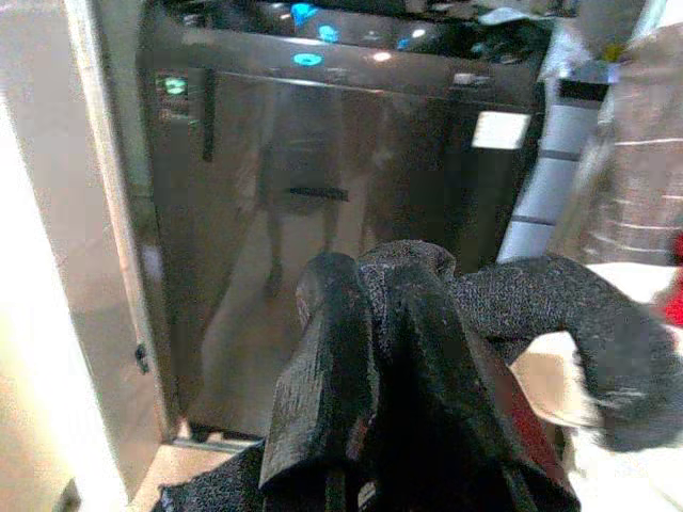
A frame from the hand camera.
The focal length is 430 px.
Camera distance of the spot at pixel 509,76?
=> From the viewpoint of this photo, the spot at pixel 509,76 is 52.0 cm away.
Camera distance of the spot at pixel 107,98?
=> From the viewpoint of this photo, the spot at pixel 107,98 is 53.7 cm away.
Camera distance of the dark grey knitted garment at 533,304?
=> From the viewpoint of this photo, the dark grey knitted garment at 533,304 is 9.5 cm away.
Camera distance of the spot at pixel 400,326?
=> From the viewpoint of this photo, the spot at pixel 400,326 is 7.4 cm away.
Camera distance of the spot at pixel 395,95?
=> From the viewpoint of this photo, the spot at pixel 395,95 is 53.1 cm away.
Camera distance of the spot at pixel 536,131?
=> From the viewpoint of this photo, the spot at pixel 536,131 is 53.4 cm away.
